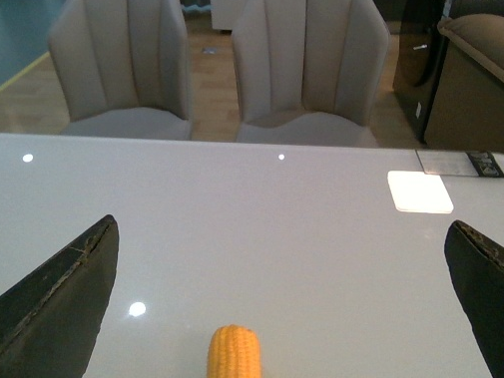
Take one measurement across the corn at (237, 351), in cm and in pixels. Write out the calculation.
Actual span ≈ 5.0 cm
Edge pixels: (208, 351), (260, 351)
Span in the image = 260 - 208 = 52 px
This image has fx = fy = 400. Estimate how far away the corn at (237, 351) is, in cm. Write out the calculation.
Depth = focal length × actual span / span in the image = 400 × 5.0 / 52 = 38.5 cm
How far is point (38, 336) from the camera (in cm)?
6.7
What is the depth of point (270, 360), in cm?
41.0
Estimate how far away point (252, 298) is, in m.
0.482
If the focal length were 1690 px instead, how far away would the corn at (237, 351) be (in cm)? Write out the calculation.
Depth = focal length × actual span / span in the image = 1690 × 5.0 / 52 = 162.5 cm
